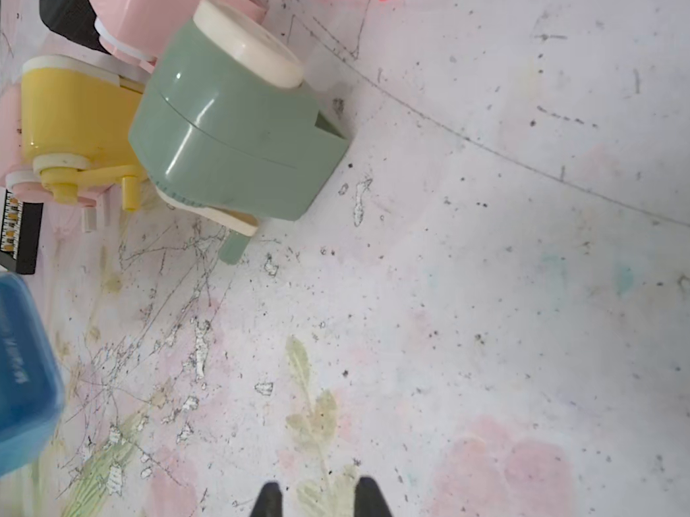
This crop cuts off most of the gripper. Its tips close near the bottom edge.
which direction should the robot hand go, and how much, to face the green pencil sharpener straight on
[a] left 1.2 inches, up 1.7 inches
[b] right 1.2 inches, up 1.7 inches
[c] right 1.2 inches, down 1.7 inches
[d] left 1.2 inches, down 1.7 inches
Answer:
a
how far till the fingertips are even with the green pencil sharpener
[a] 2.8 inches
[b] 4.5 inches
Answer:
b
